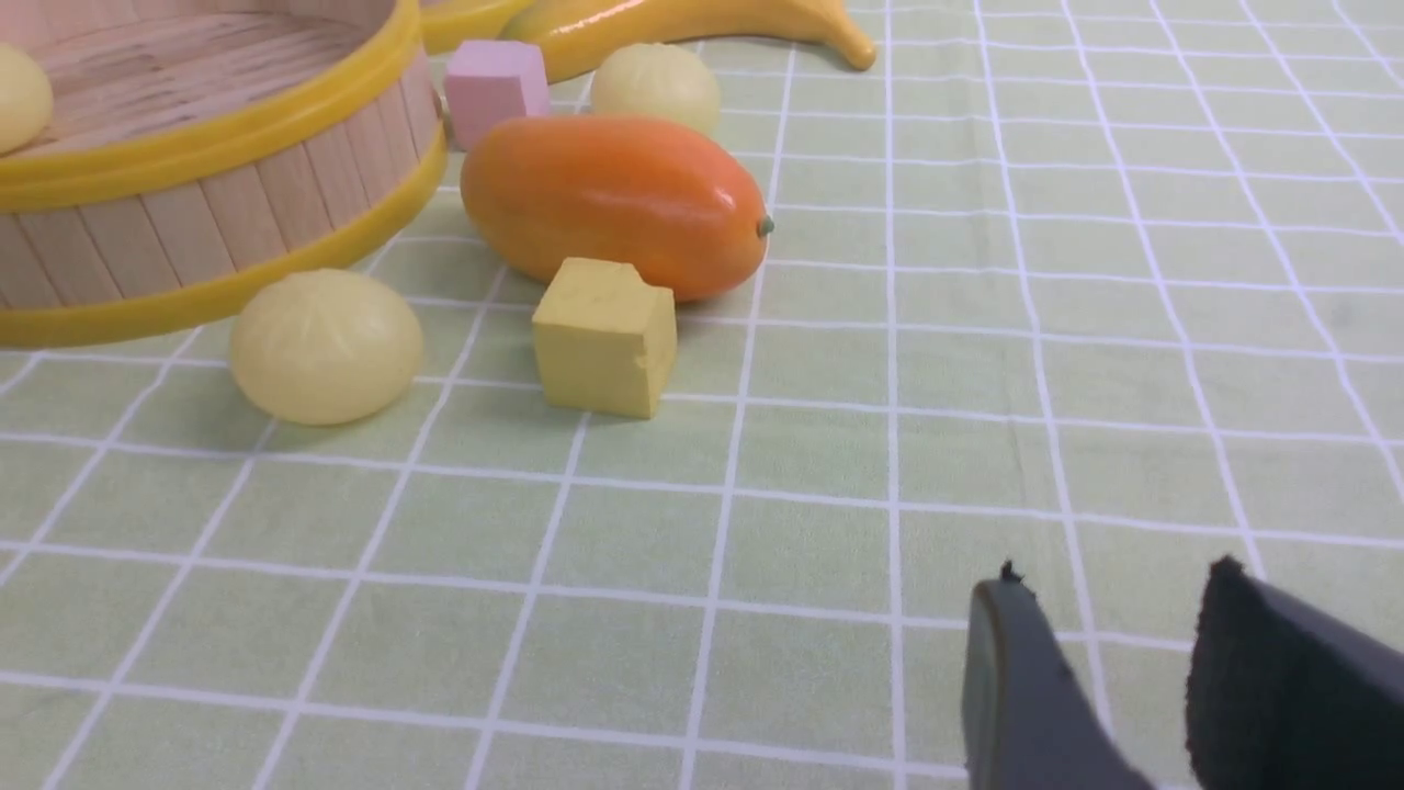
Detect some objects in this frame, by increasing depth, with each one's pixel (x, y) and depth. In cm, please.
yellow cube block: [604, 338], 29.4 cm
wooden basket: [193, 157], 32.0 cm
pink cube block: [488, 82], 41.5 cm

